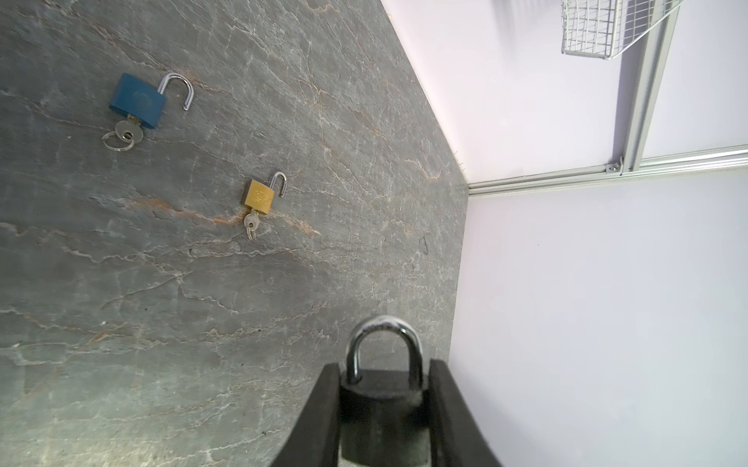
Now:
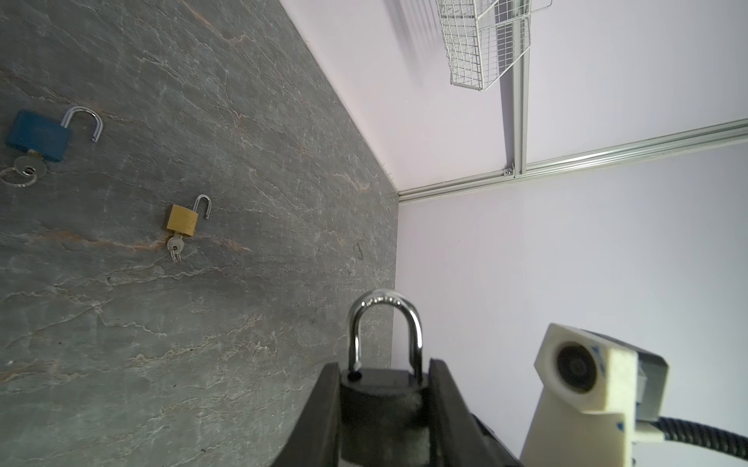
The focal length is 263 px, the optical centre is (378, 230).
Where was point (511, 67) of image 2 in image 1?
[647, 32]
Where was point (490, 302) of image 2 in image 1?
[574, 322]
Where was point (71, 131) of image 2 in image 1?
[166, 98]
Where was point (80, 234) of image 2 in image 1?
[168, 202]
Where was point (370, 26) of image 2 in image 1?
out of view
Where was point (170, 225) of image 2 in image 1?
[247, 201]
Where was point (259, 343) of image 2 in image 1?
[322, 331]
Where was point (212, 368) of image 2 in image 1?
[277, 351]
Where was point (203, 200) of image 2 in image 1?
[280, 177]
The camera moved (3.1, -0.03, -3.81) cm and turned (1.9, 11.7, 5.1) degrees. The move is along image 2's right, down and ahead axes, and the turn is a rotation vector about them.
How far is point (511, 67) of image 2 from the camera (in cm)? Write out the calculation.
In image 1: (647, 32)
Lens distortion: small, but non-square pixels can throw off triangulation
Depth ≈ 55.1 cm
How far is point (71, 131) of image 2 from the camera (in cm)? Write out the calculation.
In image 1: (166, 98)
Lens distortion: small, but non-square pixels can throw off triangulation
Depth ≈ 20.6 cm
